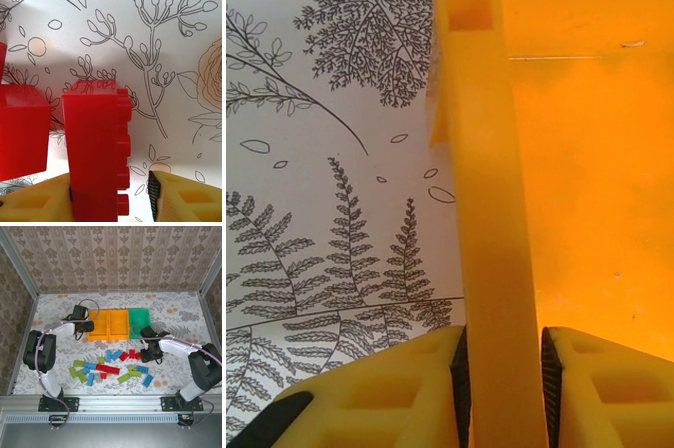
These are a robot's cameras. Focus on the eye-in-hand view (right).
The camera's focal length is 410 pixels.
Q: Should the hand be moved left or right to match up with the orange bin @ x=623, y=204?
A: right
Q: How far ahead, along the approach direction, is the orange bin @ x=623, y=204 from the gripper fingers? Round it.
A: 6 cm
